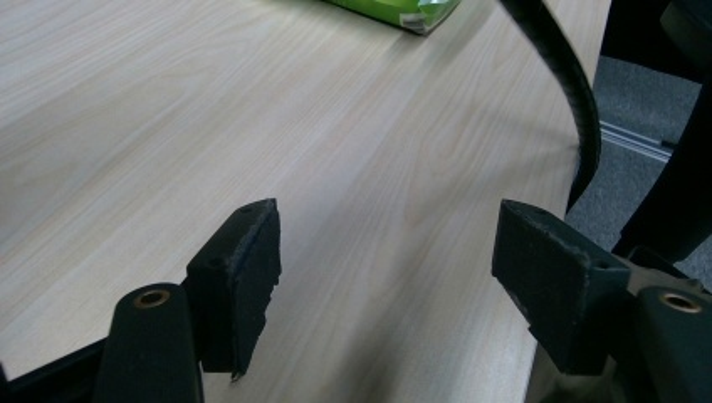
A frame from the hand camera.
what is distance of pixel column 281, row 115 to the camera
I need it in mm. No need to be exact. 220 mm
dist pixel column 331, row 294 to pixel column 464, row 264 (mm)? No need to be exact. 63 mm
With pixel column 464, row 264 as zero, what's the depth of pixel column 343, row 104 (mm)? No need to be exact. 59 mm
Give the depth of pixel column 148, row 197 relative to the camera. I need it in mm. No need to be exact. 181 mm
How far back from pixel column 331, row 294 is pixel column 133, row 138 along the optical axis (mm)? No need to be exact. 45 mm
I need the actual distance from pixel column 133, row 138 to pixel column 343, row 104, not the on-screen one. I need it in mm. No need to be exact. 122 mm
